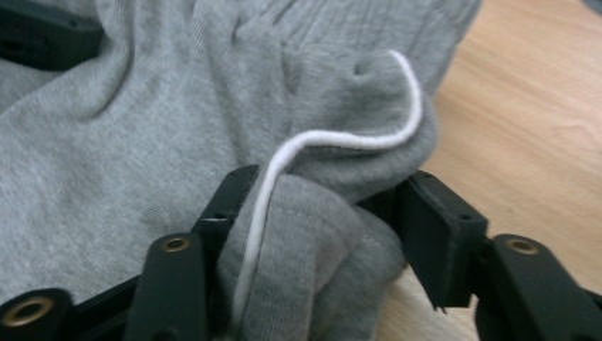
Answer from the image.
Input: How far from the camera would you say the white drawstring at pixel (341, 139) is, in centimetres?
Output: Approximately 8.2 centimetres.
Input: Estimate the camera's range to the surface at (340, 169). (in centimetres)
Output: It's 8.4 centimetres away.
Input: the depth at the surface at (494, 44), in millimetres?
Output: It's roughly 147 millimetres from the lens.
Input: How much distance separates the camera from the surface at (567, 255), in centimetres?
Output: 11.3 centimetres.
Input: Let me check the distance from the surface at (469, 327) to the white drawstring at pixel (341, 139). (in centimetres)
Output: It's about 7.4 centimetres.
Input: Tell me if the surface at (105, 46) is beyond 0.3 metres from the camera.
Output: No.
